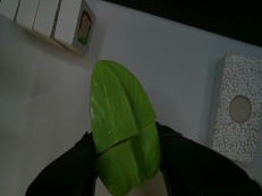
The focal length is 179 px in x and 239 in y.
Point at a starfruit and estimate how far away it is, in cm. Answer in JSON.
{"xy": [120, 121], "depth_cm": 10.5}
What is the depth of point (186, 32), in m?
0.186
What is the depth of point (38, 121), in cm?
22.7
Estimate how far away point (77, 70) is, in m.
0.214
